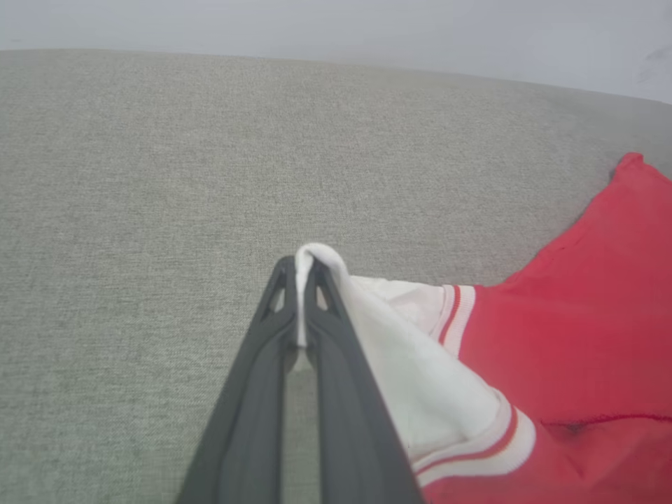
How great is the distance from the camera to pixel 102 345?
159 millimetres

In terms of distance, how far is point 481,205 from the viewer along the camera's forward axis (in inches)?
10.17

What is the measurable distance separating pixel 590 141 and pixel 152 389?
43.4cm

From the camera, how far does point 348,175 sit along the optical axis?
10.01 inches

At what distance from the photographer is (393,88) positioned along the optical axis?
14.09 inches

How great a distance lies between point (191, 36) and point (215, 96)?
30.7 centimetres

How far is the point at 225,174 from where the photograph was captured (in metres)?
0.23

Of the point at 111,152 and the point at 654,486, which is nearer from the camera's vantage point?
the point at 654,486

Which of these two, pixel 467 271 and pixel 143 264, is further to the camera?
pixel 467 271

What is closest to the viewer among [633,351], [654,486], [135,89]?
[654,486]

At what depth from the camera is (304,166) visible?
253mm

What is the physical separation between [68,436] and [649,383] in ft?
0.97

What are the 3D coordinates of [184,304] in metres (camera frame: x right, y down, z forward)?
(-0.080, 0.028, 0.177)

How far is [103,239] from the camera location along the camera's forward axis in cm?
19.0

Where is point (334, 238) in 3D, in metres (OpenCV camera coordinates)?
(0.000, -0.009, 0.218)

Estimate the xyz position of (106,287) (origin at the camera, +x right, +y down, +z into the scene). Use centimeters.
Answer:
(-12.2, 1.9, 17.5)

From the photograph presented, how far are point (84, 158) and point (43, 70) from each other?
16.2cm

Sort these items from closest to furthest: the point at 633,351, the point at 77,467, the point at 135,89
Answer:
the point at 77,467 → the point at 633,351 → the point at 135,89

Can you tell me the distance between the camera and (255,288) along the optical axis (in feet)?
0.62

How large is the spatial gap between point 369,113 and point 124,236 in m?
0.23

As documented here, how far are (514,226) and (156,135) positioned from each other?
27.4 cm

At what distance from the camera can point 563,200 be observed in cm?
27.9

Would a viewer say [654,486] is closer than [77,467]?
No
